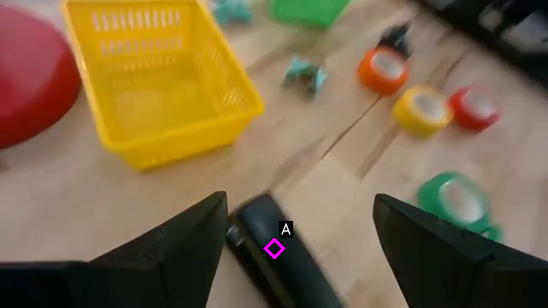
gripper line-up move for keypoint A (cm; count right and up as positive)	(-1.1, -5.2)
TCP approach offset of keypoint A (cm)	4.0
